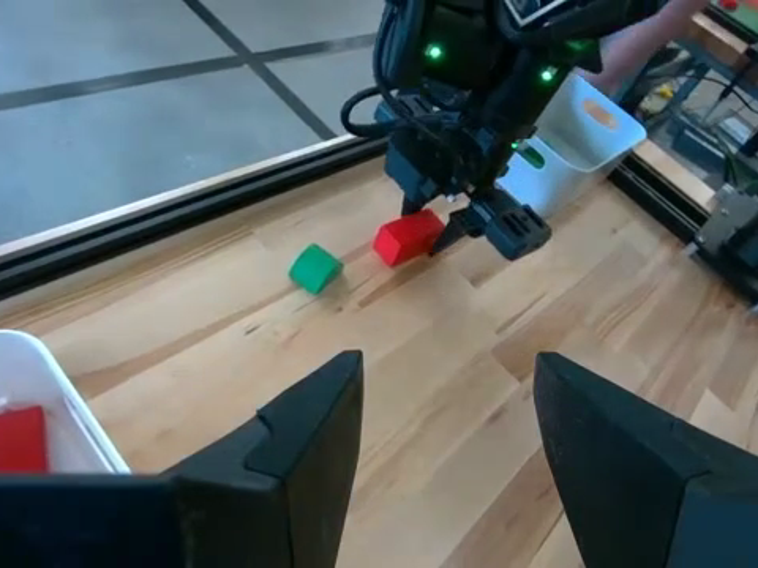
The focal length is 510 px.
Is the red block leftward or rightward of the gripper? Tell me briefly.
Left, no doubt.
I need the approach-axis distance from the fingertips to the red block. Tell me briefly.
Around 13.7 centimeters forward.
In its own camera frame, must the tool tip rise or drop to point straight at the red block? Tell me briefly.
Looks like down.
